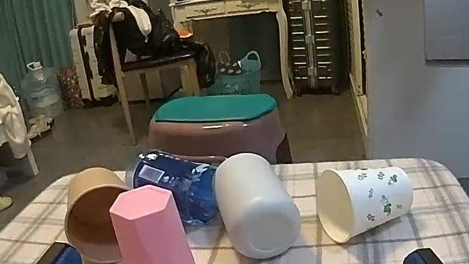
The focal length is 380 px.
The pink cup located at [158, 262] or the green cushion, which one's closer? the pink cup
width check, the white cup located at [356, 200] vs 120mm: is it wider nope
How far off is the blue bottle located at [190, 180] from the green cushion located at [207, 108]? roughly 581mm
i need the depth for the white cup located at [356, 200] roughly 327mm
